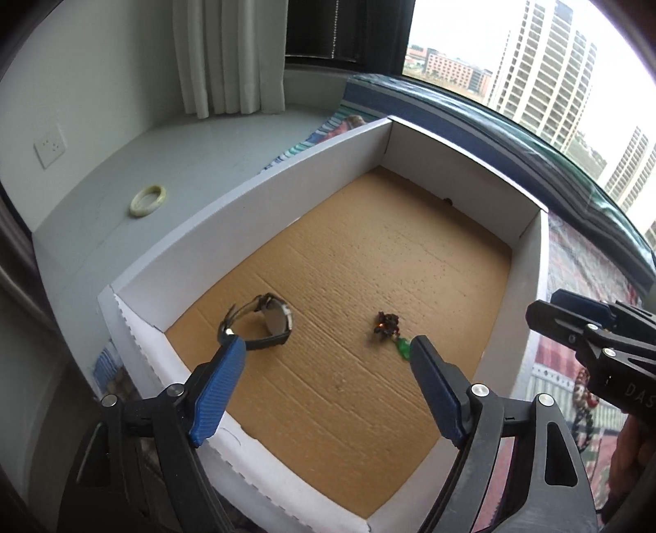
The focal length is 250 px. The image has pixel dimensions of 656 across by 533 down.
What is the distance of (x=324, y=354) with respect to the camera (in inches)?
9.26

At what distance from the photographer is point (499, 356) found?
191mm

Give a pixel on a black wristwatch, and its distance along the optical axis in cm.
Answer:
(270, 320), 24.5 cm

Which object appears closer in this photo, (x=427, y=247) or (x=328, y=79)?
(x=427, y=247)

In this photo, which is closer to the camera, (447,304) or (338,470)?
(338,470)

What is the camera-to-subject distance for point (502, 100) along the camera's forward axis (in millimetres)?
441

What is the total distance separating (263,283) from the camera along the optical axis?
27.3 cm

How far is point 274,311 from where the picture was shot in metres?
0.245

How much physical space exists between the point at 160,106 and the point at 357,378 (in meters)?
0.884

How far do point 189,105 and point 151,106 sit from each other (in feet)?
0.452

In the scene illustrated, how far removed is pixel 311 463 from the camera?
176 mm

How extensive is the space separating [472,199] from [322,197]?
24.1 cm

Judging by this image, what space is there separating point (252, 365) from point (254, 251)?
13.6 cm

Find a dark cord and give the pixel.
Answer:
(389,330)

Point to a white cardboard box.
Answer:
(254, 205)

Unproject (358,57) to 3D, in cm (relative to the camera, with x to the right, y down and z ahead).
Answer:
(9.2, -60.8, 52.4)

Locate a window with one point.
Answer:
(532,62)

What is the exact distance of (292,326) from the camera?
249 mm

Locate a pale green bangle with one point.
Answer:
[148,200]

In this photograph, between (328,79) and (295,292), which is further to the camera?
(328,79)

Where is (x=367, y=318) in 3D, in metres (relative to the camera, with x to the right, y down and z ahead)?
(0.044, 0.049, 0.259)

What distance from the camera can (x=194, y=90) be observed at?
0.483 meters

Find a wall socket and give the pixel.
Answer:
[50,146]
